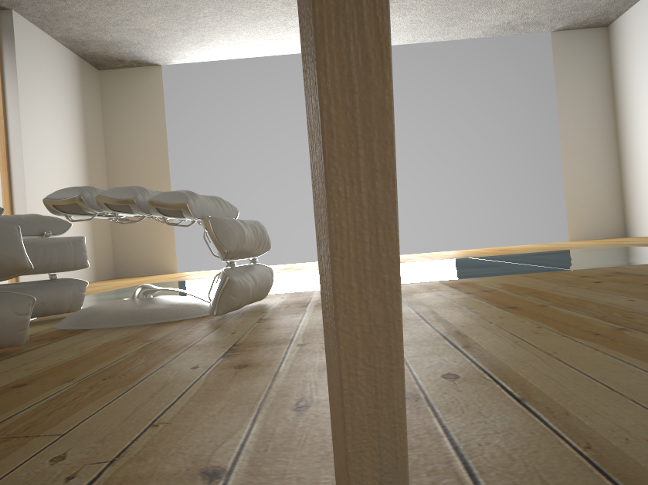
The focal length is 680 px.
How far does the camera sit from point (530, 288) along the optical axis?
2171mm

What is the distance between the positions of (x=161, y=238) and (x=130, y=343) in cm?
658

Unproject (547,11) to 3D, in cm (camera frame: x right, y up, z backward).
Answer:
(235, 243, -713)

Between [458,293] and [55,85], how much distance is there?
226 inches

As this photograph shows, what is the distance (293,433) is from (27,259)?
114 cm

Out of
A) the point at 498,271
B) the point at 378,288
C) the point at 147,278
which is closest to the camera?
the point at 378,288

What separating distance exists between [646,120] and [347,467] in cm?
769

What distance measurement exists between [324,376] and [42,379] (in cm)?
52

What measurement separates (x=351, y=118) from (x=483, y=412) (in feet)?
1.73

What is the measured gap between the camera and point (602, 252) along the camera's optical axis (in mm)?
4324

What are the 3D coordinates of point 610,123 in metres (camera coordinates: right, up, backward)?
(3.31, 1.38, -7.87)

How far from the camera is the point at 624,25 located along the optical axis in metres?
7.42

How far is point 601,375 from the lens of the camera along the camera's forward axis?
33.8 inches

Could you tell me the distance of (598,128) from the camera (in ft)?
25.8

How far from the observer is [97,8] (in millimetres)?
6057

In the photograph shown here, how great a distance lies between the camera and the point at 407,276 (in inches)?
135

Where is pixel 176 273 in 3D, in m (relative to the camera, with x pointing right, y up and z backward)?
(-1.71, -0.36, -7.97)

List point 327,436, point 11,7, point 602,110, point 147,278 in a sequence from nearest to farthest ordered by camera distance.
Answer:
point 327,436 → point 11,7 → point 147,278 → point 602,110

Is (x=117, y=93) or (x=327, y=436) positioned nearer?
(x=327, y=436)

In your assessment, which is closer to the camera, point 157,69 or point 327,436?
point 327,436

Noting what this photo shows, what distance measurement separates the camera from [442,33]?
25.0ft

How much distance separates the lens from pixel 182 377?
110 cm
